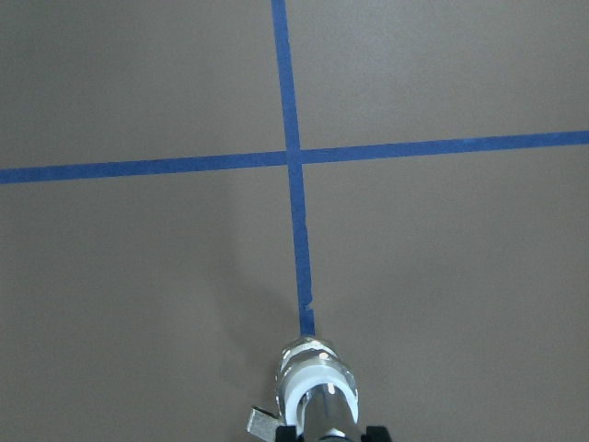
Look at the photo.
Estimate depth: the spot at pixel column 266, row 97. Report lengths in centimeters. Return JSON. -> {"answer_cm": 29.8}
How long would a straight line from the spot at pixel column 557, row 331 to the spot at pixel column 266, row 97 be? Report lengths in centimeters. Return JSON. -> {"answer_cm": 26.1}
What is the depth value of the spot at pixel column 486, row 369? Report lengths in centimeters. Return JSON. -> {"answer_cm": 29.1}
